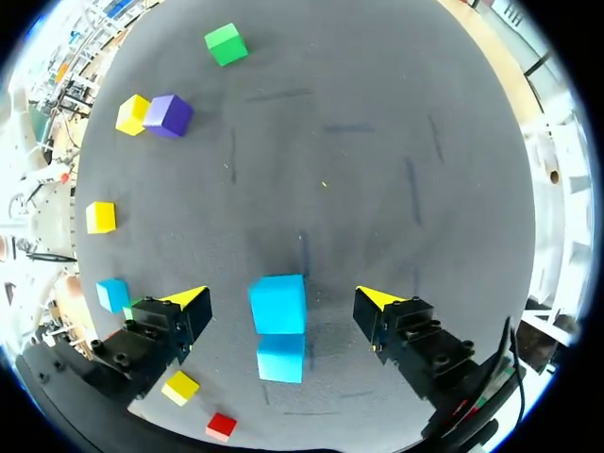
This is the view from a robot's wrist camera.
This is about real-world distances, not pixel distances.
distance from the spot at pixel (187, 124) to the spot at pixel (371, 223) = 17 cm
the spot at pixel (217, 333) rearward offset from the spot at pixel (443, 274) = 3 cm
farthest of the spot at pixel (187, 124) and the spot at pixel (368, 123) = The spot at pixel (187, 124)
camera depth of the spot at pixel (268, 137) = 14 cm
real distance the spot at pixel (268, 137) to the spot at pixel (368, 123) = 8 cm
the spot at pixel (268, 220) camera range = 14 cm
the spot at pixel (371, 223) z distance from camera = 13 cm
